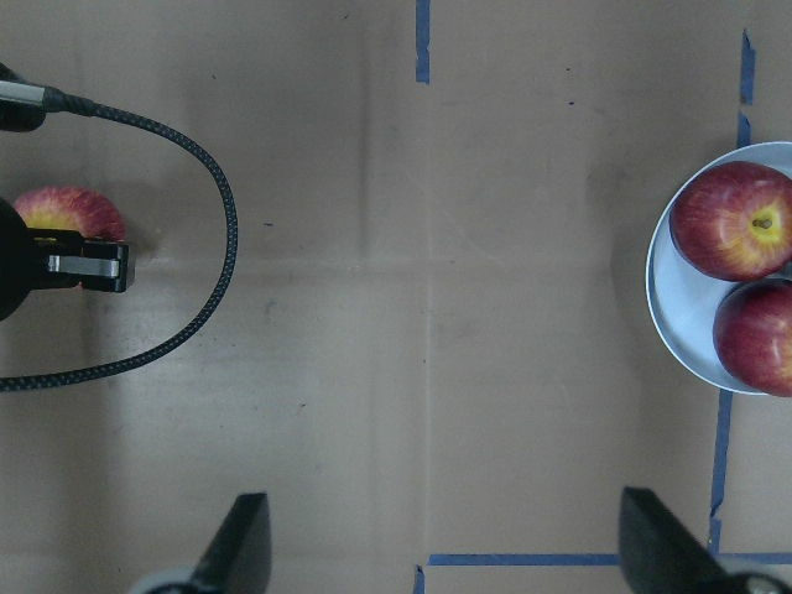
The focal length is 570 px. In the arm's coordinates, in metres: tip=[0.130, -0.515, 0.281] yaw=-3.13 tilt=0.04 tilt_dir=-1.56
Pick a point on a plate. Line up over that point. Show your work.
Plate: pixel (683, 296)
Spot straight below the gripper: (417, 352)
Offset right in the image: about 0.198 m
Offset up in the image: about 0.039 m
Image right, in the arm's axes = (cos(yaw), sin(yaw)) = (cos(-3.13), sin(-3.13)) = (-1.000, -0.012)
Image up, in the arm's axes = (-sin(yaw), cos(yaw)) = (0.012, -1.000)
Move = offset right * image right + offset up * image up = 0.198 * (-1.000, -0.012) + 0.039 * (0.012, -1.000) = (-0.198, -0.041) m
Target = tip + move = (0.130, -0.515) + (-0.198, -0.041) = (-0.068, -0.556) m
Distance to move = sqrt((-0.198)^2 + (-0.041)^2) = 0.202 m
Already lined up (within 0.02 m)? 0.202 >= 0.02, so no
